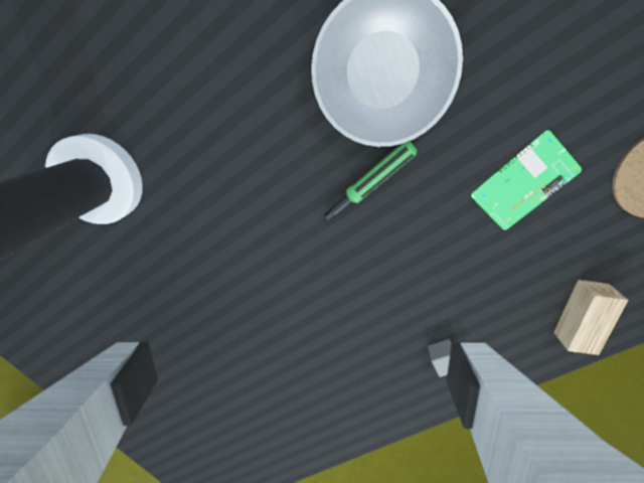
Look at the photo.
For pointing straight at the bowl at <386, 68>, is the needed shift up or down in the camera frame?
Up.
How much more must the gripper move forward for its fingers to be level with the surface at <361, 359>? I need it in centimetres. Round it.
29 cm.
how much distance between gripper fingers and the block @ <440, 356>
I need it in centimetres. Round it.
36 cm.
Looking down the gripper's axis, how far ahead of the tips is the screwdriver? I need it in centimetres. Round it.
27 cm.
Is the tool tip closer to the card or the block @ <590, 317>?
The card.
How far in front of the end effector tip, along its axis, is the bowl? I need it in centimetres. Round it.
28 cm.
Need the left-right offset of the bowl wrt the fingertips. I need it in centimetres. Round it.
Right by 5 cm.
